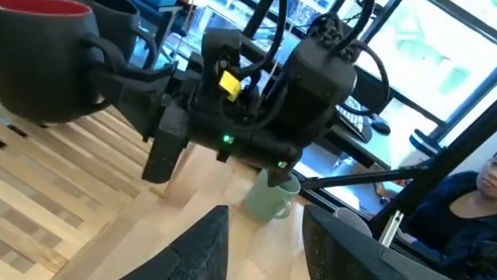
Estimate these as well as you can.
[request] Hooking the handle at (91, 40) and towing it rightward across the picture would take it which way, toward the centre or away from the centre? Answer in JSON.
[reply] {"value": "toward the centre"}
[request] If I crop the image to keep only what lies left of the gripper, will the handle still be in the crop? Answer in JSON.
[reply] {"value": "yes"}
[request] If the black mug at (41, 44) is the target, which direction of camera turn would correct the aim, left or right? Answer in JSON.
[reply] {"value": "left"}
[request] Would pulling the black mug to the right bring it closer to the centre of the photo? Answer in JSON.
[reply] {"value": "yes"}
